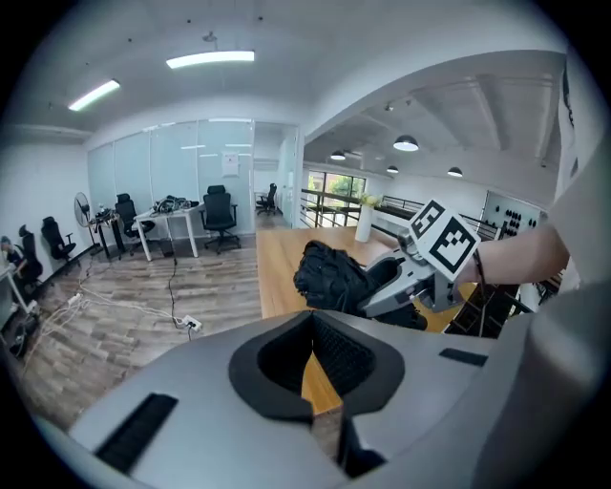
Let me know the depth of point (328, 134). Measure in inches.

approximately 203.0 inches

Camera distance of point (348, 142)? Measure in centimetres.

approximately 541.5 centimetres

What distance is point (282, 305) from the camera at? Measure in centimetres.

approximately 42.0 centimetres

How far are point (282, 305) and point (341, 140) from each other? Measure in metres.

approximately 7.069 metres

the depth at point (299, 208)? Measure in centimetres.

approximately 345.6 centimetres

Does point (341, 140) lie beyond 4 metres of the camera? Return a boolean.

true

